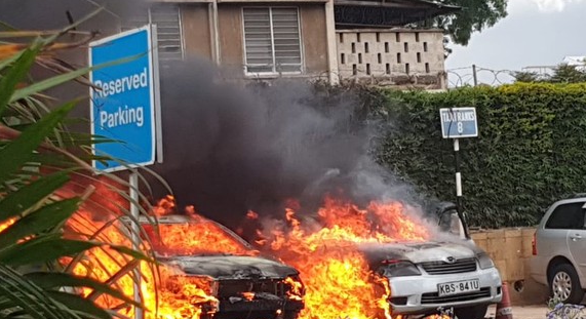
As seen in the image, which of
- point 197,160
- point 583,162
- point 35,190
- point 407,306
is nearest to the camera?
point 35,190

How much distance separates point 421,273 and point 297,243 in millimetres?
1738

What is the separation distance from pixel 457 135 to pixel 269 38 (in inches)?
304

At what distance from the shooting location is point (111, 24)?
17.9ft

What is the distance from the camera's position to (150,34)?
5.10 meters

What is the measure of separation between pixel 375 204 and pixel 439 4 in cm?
1493

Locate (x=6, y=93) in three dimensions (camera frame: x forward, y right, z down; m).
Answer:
(1.36, -0.37, -0.08)

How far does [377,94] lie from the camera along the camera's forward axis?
1707 cm

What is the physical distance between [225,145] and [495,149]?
16.6 ft

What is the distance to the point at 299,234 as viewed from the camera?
42.0ft

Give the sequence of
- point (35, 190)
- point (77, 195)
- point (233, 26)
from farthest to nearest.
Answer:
1. point (233, 26)
2. point (77, 195)
3. point (35, 190)

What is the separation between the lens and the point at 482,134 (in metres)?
17.9

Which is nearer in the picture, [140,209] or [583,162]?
[140,209]

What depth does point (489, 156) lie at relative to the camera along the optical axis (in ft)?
58.5

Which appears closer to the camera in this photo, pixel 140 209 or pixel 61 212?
pixel 61 212

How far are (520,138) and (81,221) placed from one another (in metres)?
16.6

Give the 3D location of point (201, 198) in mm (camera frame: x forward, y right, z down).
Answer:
(15469, -1329, 567)

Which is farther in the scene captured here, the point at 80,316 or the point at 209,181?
the point at 209,181

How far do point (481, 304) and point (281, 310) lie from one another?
8.40ft

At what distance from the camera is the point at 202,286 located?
1017 centimetres

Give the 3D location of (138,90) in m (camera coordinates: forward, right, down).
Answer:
(5.66, -0.82, -0.37)

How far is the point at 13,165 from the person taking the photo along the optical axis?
1403 mm

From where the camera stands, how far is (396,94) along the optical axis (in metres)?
17.5
